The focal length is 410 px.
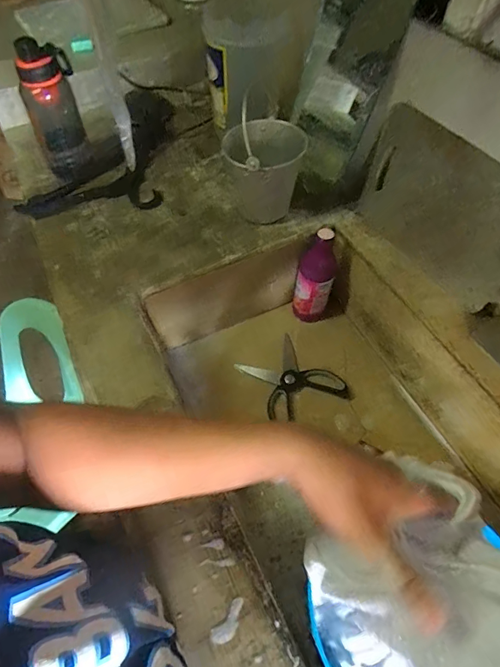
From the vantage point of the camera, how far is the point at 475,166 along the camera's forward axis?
0.57m

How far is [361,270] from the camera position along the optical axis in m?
0.76

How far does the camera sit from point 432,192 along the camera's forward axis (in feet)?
2.10

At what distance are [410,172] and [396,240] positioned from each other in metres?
0.11

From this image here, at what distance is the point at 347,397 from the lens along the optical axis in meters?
0.73

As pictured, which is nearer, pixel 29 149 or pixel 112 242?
pixel 112 242

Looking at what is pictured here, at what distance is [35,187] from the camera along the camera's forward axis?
2.808 ft

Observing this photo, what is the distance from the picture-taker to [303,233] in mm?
734

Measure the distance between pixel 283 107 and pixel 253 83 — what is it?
76mm

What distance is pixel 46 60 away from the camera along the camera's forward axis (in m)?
0.65

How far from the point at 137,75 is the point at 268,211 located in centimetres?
64.2

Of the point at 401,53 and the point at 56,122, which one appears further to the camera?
the point at 56,122

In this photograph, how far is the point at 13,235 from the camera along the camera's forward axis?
2.406 ft

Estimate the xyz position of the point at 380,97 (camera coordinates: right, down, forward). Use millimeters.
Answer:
(205, -376, 659)

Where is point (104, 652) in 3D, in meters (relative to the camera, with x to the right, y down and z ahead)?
(-0.092, 0.200, 0.255)

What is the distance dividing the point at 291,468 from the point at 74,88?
99.2 cm

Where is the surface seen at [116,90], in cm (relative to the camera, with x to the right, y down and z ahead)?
(-32.7, -59.6, 97.6)

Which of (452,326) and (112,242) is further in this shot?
(112,242)

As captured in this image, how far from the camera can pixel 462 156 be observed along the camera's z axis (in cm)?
58.4

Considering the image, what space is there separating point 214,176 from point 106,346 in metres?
0.43

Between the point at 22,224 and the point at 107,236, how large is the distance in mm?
170

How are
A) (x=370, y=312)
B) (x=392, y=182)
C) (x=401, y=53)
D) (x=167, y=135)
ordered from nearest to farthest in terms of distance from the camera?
(x=401, y=53) < (x=392, y=182) < (x=370, y=312) < (x=167, y=135)

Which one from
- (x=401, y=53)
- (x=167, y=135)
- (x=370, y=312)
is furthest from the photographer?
(x=167, y=135)
